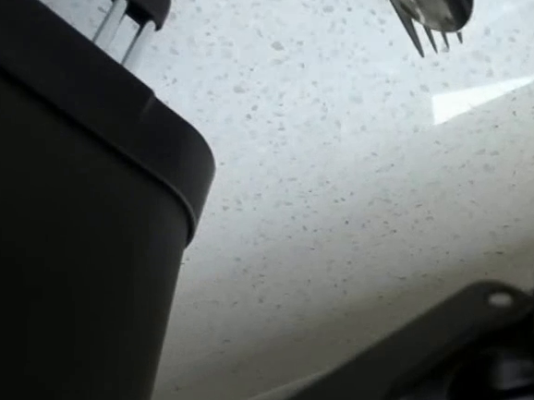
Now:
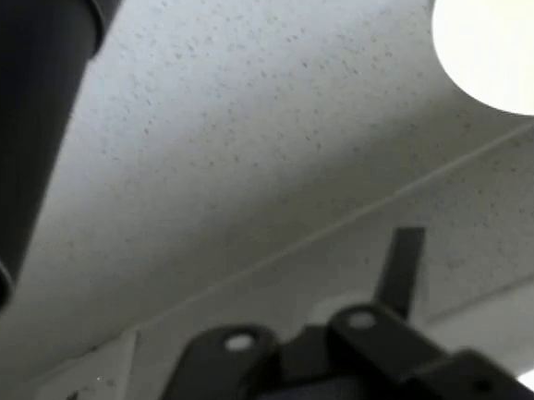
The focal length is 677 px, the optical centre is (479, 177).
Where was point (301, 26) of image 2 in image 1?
[350, 190]
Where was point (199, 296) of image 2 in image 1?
out of view
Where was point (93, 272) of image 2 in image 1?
hidden
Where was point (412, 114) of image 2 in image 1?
[442, 271]
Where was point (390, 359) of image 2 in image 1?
on the gripper
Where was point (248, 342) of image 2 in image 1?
on the gripper
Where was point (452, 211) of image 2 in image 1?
hidden
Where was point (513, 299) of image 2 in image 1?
out of view
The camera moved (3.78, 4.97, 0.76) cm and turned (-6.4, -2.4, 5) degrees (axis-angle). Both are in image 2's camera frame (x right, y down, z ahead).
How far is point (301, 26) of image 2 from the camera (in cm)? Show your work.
Same point in image 1: (350, 190)
Lens distortion: small
Corrected for the turn = (350, 190) rotated by (6.4, 2.4, -5) degrees = (377, 124)
Shift in y = 124 − 26 = 98 px
Pixels from centre = 124 − 177 = -53 px
Depth = (focal length × move down − pixels from centre × move ahead) ÷ shift = (677 × 4.97 − (-53) × 0.76) ÷ 98 = (3364.69 − (-40.28)) ÷ 98 = 3404.97 ÷ 98 = 34.7 cm
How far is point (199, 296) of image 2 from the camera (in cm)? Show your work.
Same point in image 1: out of view, so can't triangulate
Depth by eye ≈ 53.1 cm
